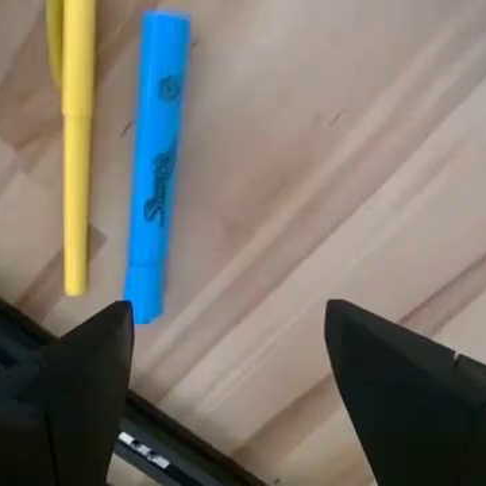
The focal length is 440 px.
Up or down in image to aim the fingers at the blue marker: up
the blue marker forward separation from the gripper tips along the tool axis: 69 mm
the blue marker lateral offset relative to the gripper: 24 mm left
